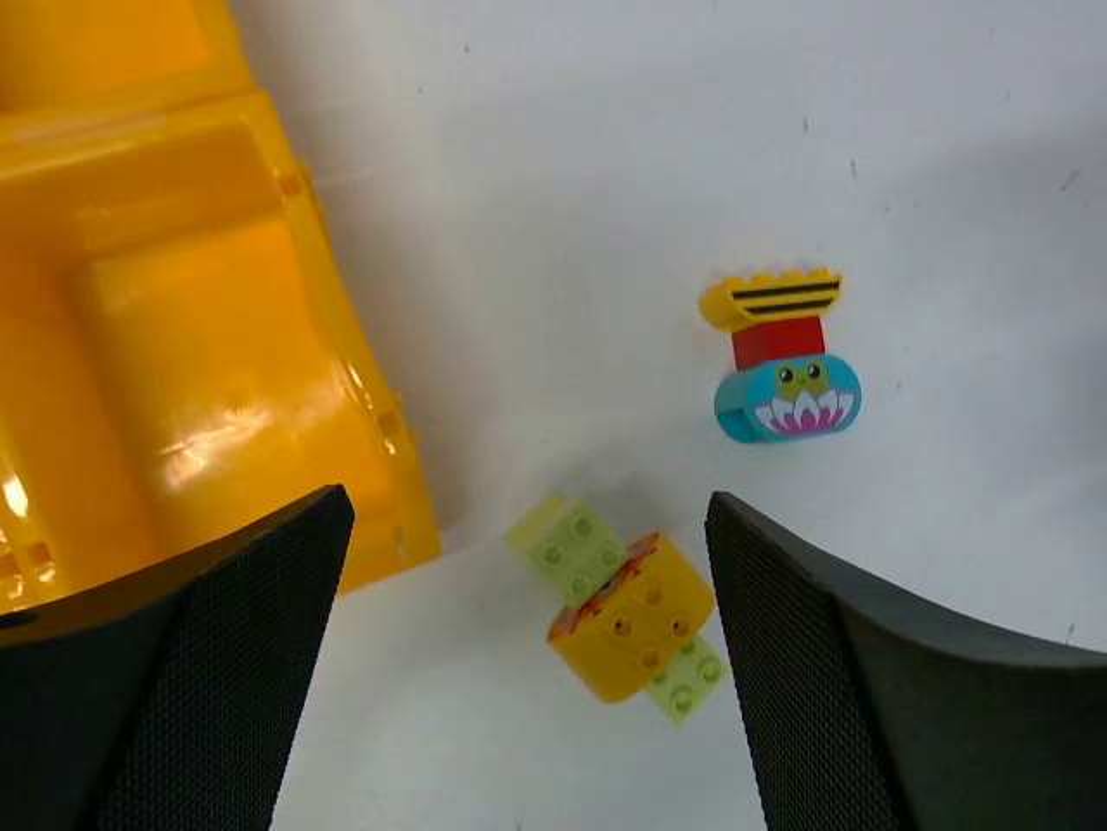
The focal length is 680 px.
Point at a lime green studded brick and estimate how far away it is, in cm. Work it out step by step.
Position in the image: (685, 682)
Edges: (660, 707), (714, 653)
Size in the image = sqrt((714 - 660)**2 + (707 - 653)**2) = 76 px
Real size ~ 3.0 cm
Distance from the camera = focal length * real size / size in the image = 680 * 3.0 / 76 = 26.8 cm
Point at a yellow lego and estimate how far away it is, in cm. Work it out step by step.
Position in the image: (625, 636)
Edges: (577, 673), (690, 566)
Size in the image = sqrt((690 - 577)**2 + (673 - 566)**2) = 156 px
Real size ~ 5.9 cm
Distance from the camera = focal length * real size / size in the image = 680 * 5.9 / 156 = 25.7 cm
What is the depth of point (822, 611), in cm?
8.6
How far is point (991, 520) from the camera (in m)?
0.374
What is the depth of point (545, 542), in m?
0.263
